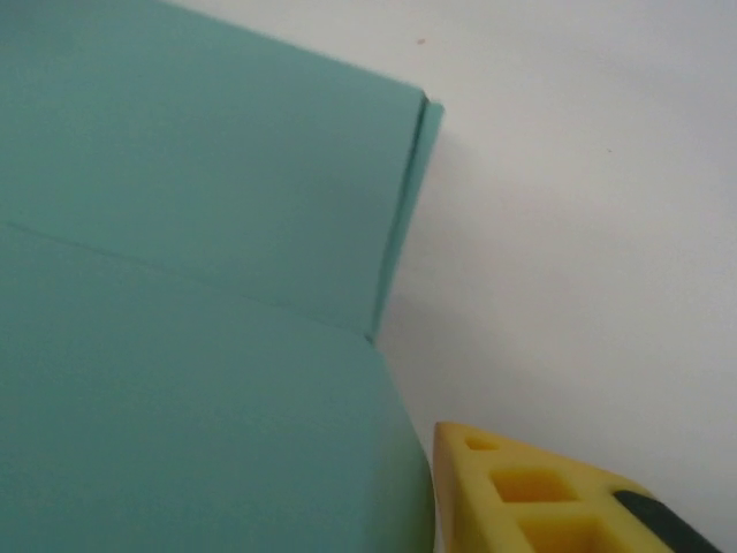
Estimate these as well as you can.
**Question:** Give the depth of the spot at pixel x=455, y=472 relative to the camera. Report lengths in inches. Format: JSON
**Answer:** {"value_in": 2.8}

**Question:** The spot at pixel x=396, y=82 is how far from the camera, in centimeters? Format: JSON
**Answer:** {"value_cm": 19.4}

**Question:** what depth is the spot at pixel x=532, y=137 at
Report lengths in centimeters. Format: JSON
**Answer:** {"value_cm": 19.9}

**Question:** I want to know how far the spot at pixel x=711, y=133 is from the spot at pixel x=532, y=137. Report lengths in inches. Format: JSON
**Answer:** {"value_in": 4.2}

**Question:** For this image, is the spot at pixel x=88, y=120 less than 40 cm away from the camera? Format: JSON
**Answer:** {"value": true}

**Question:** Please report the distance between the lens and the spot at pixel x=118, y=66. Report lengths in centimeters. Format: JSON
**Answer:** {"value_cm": 16.6}

